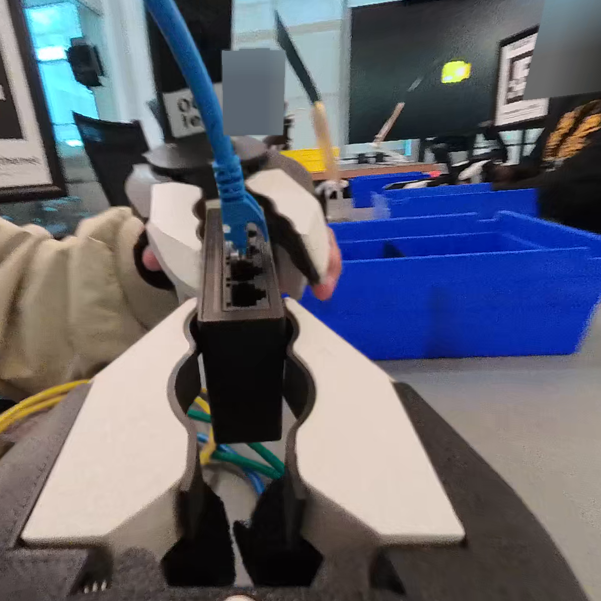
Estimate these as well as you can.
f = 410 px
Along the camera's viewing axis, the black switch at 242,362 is 0.12 m out.
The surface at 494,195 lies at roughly 0.89 m from the camera.
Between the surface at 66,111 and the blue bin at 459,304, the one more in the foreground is the blue bin at 459,304.
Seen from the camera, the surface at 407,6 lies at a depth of 3.47 m.
